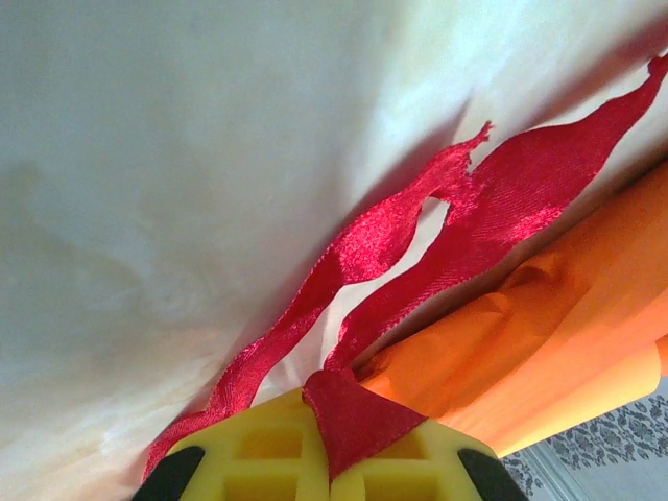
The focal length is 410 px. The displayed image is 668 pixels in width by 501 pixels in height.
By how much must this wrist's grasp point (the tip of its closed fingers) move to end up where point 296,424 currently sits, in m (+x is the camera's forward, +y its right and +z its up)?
(-0.022, -0.006, 0.004)

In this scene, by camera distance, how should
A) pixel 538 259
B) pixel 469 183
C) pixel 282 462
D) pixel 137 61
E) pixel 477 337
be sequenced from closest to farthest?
pixel 137 61 < pixel 282 462 < pixel 469 183 < pixel 477 337 < pixel 538 259

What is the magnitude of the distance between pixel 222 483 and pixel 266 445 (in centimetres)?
1.6

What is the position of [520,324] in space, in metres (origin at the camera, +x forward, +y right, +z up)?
(0.152, 0.072, -0.026)

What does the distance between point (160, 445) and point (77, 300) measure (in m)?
0.088

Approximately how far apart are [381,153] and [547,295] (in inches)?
4.90

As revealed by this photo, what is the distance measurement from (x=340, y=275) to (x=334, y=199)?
2.1 cm

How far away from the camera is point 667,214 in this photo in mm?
160

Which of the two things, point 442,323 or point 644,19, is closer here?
point 644,19

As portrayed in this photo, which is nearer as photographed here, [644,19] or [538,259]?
[644,19]

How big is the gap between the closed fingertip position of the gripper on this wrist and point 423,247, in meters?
0.045

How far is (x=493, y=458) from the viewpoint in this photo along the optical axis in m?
0.062

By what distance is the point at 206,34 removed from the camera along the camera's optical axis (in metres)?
0.036

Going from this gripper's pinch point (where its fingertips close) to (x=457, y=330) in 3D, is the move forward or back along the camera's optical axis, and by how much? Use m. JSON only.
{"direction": "forward", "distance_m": 0.068}

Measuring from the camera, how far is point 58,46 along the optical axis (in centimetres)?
3.1

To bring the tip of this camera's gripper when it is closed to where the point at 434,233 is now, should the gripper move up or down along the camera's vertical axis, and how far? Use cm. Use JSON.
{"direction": "up", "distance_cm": 4.0}

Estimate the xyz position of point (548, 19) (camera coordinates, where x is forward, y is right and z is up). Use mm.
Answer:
(62, 34, 36)

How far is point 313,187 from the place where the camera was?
0.210ft

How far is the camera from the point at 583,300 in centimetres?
14.8

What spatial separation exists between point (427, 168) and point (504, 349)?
0.324 ft

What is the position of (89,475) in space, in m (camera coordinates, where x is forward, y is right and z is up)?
(0.115, -0.067, -0.063)

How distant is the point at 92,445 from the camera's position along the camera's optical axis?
0.098m

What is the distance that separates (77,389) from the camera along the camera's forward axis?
0.074 meters

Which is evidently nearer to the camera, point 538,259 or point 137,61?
point 137,61

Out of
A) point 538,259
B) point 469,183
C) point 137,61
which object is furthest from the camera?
point 538,259

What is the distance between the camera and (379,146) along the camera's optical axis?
0.212ft

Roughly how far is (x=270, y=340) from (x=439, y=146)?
57mm
